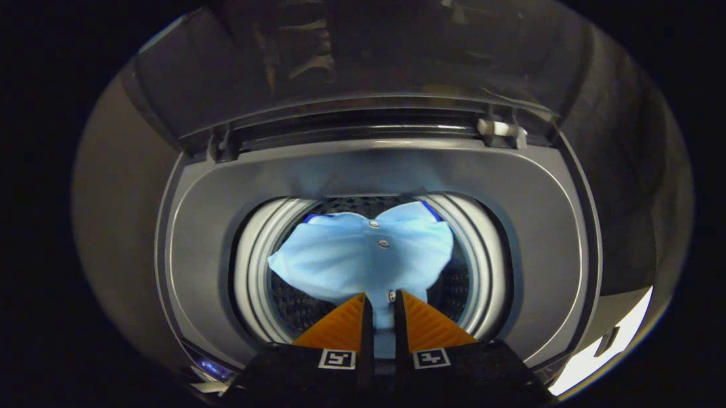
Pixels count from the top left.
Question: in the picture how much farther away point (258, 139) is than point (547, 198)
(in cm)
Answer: 4 centimetres more distance.

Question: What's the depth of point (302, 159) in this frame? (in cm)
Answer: Roughly 15 centimetres.

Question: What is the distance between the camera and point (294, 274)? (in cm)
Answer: 16 centimetres.

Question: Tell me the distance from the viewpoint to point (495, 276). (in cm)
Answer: It's roughly 15 centimetres from the lens.

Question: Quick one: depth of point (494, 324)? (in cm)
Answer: 14 centimetres from the camera.

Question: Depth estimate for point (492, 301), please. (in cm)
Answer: Approximately 15 centimetres.

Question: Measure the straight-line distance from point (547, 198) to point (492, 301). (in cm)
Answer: The distance is about 11 centimetres.

